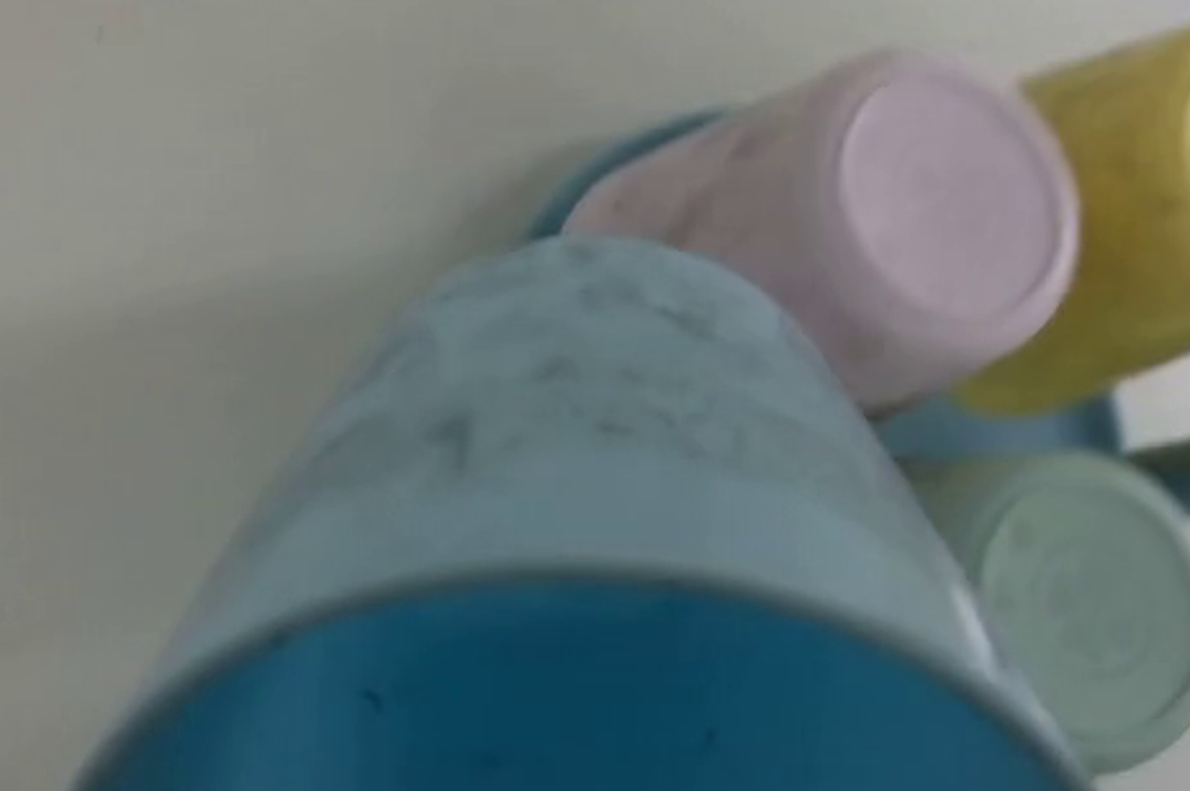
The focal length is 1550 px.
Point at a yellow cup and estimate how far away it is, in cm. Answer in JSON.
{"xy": [1173, 127], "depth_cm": 28.7}
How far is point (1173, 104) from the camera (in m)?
0.29
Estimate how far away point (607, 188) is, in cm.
33.8
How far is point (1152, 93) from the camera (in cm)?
29.1
